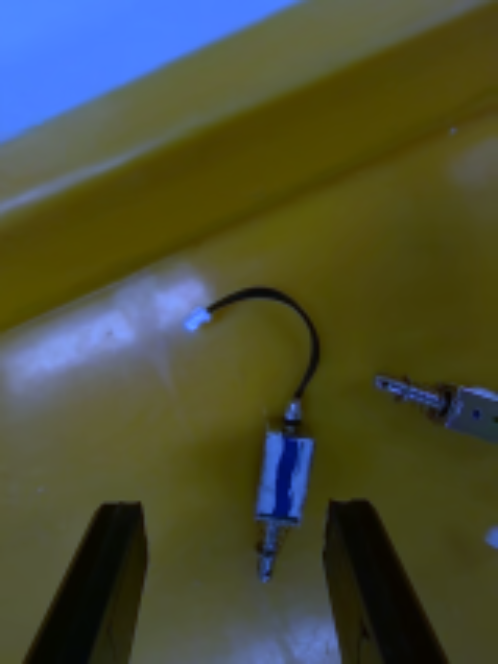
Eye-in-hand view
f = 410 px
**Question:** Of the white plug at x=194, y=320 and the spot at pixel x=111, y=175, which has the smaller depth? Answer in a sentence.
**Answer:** Out of the white plug at x=194, y=320 and the spot at pixel x=111, y=175, closest to the camera is the spot at pixel x=111, y=175.

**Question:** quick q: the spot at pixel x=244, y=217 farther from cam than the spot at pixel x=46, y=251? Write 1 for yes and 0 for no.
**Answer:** 1

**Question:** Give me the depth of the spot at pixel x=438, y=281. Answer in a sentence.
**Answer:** The scene depth at the spot at pixel x=438, y=281 is 14.0 cm.

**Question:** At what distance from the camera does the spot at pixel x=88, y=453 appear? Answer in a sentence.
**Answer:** Looking through the camera, the spot at pixel x=88, y=453 is about 14.6 cm away.

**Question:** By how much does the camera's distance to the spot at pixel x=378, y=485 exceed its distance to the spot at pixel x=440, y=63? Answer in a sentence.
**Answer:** Compared with the spot at pixel x=440, y=63, the spot at pixel x=378, y=485 is farther from the lens by 4.9 cm.

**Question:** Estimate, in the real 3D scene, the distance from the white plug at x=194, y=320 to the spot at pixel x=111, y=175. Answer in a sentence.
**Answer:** A string stretched from the white plug at x=194, y=320 to the spot at pixel x=111, y=175 would measure 5.8 cm.

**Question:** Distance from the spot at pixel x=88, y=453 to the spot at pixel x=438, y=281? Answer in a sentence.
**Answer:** The real-world distance between the spot at pixel x=438, y=281 and the spot at pixel x=88, y=453 is approximately 13.7 cm.

